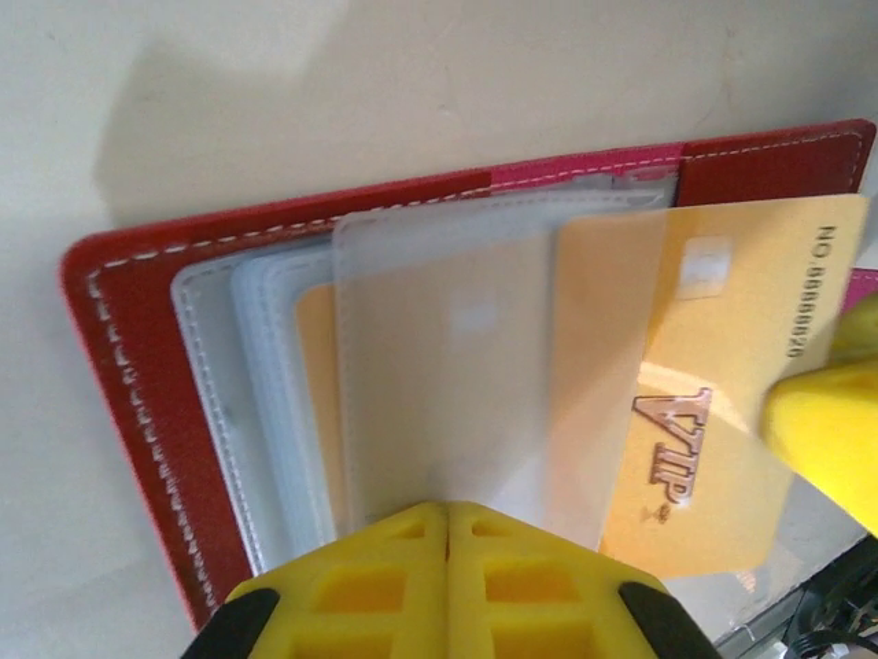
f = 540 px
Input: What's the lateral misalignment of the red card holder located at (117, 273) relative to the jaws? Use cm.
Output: left 3.7 centimeters
